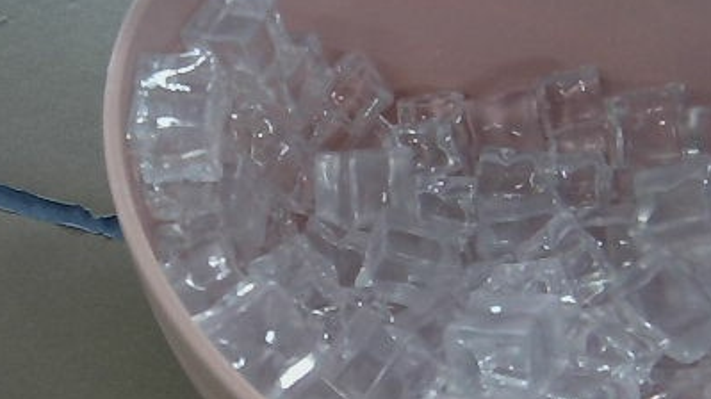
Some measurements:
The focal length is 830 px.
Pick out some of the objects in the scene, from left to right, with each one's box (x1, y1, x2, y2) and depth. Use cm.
- clear plastic ice cube: [127, 52, 230, 185]; 20.1 cm
- clear plastic ice cube: [196, 280, 323, 395]; 18.2 cm
- clear plastic ice cube: [308, 52, 394, 150]; 25.2 cm
- clear plastic ice cube: [397, 93, 474, 175]; 25.1 cm
- clear plastic ice cube: [467, 87, 545, 151]; 26.1 cm
- clear plastic ice cube: [536, 66, 606, 137]; 25.9 cm
- clear plastic ice cube: [606, 82, 688, 169]; 24.8 cm

